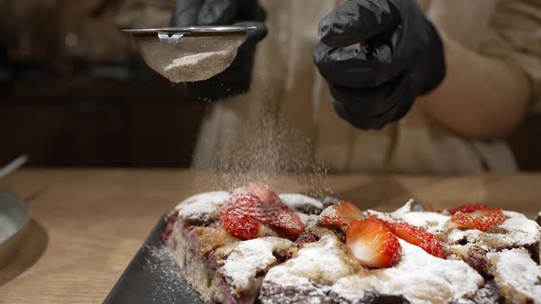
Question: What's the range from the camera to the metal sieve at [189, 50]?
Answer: 53.6 cm

